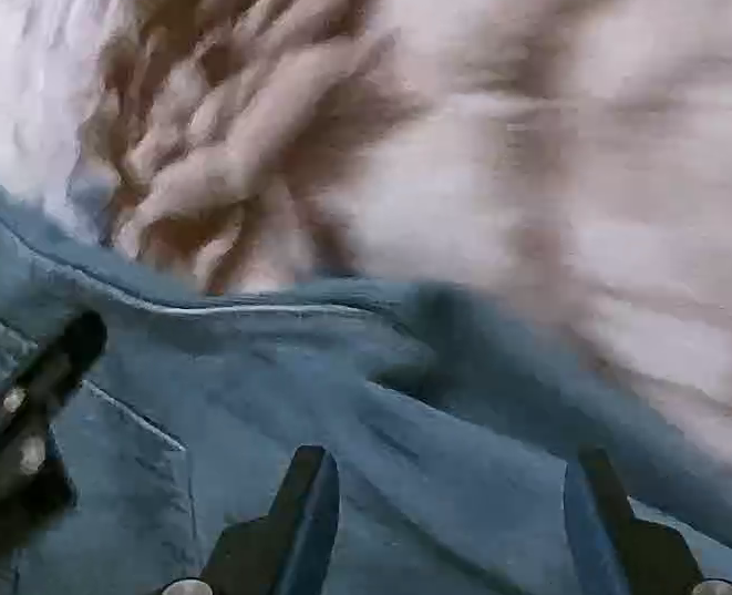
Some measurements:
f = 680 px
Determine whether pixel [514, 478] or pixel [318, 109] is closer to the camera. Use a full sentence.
Comparing pixel [514, 478] and pixel [318, 109], the smaller distance from the camera belongs to pixel [514, 478].
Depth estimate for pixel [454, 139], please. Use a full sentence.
The depth of pixel [454, 139] is 16 cm.
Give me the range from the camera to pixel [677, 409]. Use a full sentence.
The estimated depth of pixel [677, 409] from the camera is 13 cm.
